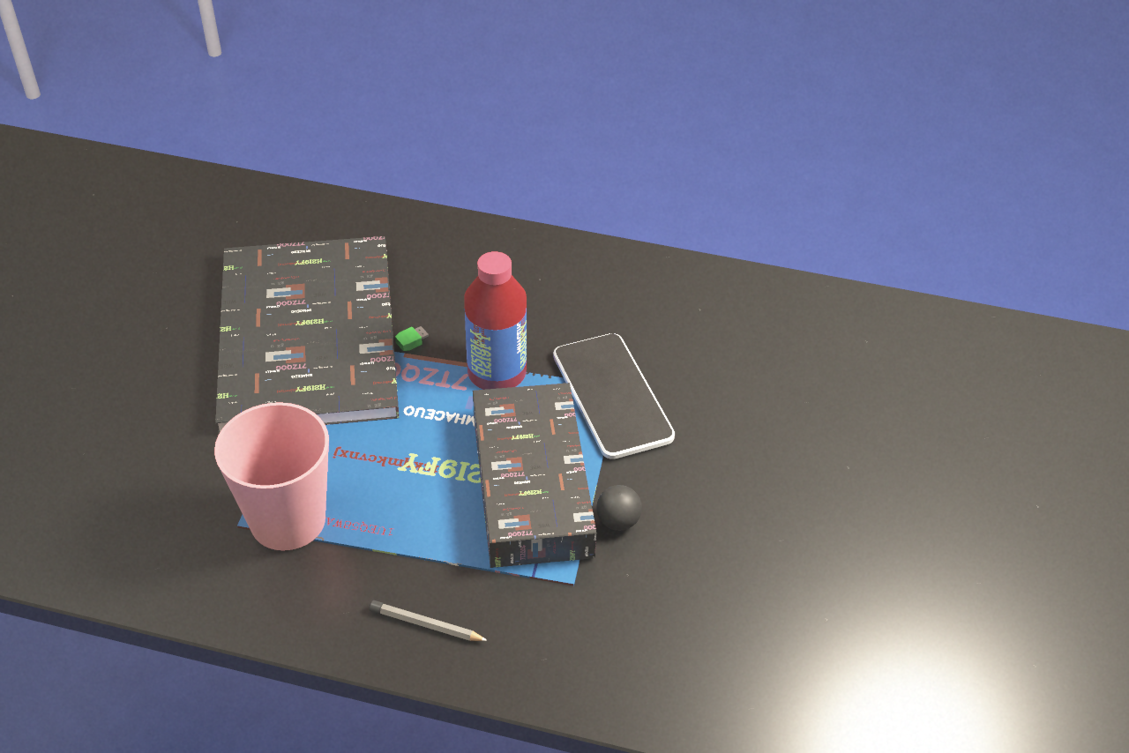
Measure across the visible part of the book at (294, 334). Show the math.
Real span ≈ 16.5 cm
Opposite edges: (220, 340), (392, 327)
Span in pixels = √((392 − 220)² + (340 − 327)²) = 172 px
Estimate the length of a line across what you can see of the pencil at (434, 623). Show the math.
Real span ≈ 10.0 cm
Opposite edges: (369, 605), (484, 638)
Span in pixels = √((484 − 369)² + (638 − 605)²) = 120 px
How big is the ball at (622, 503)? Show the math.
Real span ≈ 3.8 cm
Opposite edges: (603, 523), (634, 492)
Span in pixels = √((634 − 603)² + (523 − 492)²) = 44 px
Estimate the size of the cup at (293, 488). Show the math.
Real span ≈ 12.2 cm
Opposite edges: (252, 407), (317, 536)
Span in pixels = √((317 − 252)² + (536 − 407)²) = 144 px
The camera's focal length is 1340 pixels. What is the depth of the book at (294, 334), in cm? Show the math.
Distance from the camera = focal length × real span / span in pixels = 1340 × 16.5 / 172 = 128.5 cm
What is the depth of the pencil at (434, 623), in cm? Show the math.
Distance from the camera = focal length × real span / span in pixels = 1340 × 10.0 / 120 = 111.7 cm
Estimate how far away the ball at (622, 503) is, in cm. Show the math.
Distance from the camera = focal length × real span / span in pixels = 1340 × 3.8 / 44 = 115.7 cm
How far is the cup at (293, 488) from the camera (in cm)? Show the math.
Distance from the camera = focal length × real span / span in pixels = 1340 × 12.2 / 144 = 113.5 cm
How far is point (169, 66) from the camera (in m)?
2.842
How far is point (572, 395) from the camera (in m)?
1.272
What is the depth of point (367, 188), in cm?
257.6
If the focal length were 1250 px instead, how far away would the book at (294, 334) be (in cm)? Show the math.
Distance from the camera = focal length × real span / span in pixels = 1250 × 16.5 / 172 = 119.9 cm
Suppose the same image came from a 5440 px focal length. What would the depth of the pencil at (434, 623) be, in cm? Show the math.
Distance from the camera = focal length × real span / span in pixels = 5440 × 10.0 / 120 = 453.3 cm
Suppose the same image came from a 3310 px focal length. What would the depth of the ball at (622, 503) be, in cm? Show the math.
Distance from the camera = focal length × real span / span in pixels = 3310 × 3.8 / 44 = 285.9 cm
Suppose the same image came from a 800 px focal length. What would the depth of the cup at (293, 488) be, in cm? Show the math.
Distance from the camera = focal length × real span / span in pixels = 800 × 12.2 / 144 = 67.8 cm
